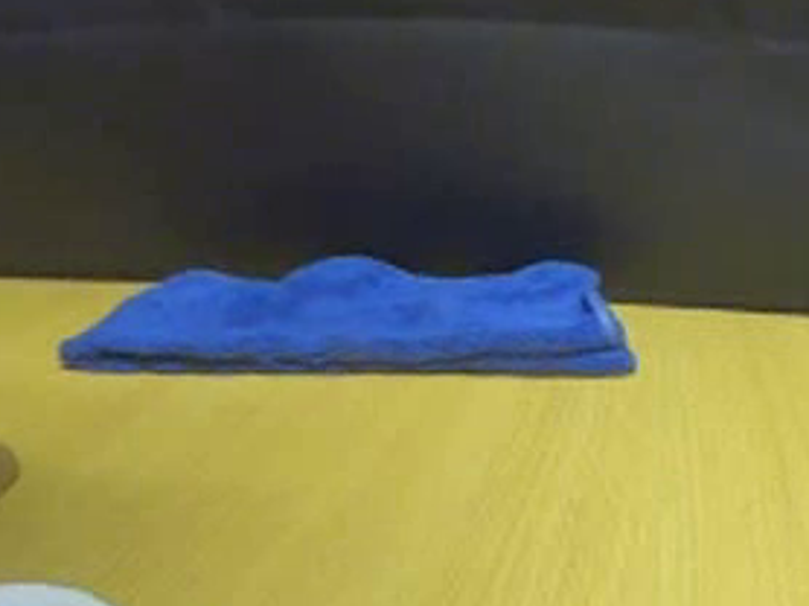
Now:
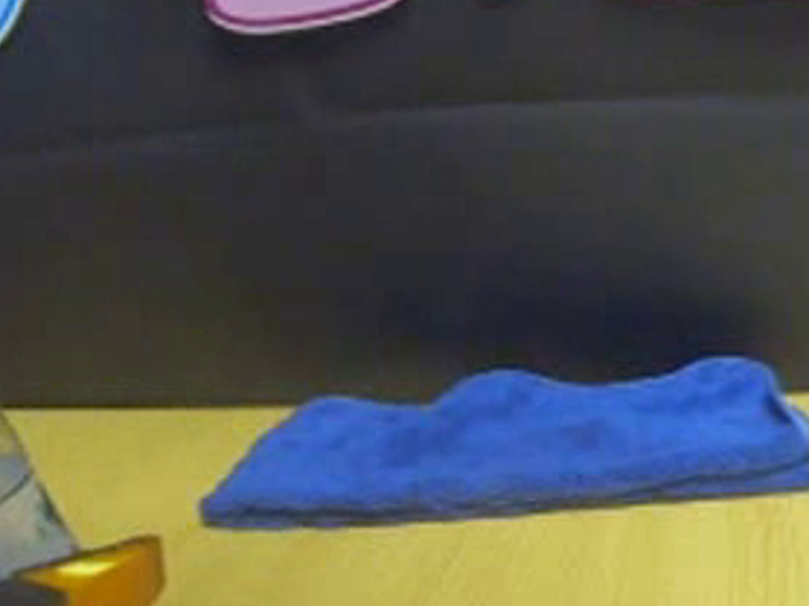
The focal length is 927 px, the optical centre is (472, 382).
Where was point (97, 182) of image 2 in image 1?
[23, 65]
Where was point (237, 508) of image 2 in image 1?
[91, 351]
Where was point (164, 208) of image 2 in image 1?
[78, 92]
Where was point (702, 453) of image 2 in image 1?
[508, 332]
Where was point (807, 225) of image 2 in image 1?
[640, 149]
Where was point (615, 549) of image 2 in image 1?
[414, 405]
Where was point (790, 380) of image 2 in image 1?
[613, 286]
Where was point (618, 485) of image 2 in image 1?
[429, 354]
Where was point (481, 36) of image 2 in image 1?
out of view
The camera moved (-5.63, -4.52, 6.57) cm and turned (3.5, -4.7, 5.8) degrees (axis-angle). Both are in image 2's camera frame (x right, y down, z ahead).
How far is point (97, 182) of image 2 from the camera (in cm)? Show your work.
Match in image 1: (23, 65)
Lens distortion: too large to triangulate
Estimated depth ≈ 56.3 cm
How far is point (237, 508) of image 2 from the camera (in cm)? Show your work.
Match in image 1: (91, 351)
Lens distortion: too large to triangulate
Estimated depth ≈ 49.4 cm
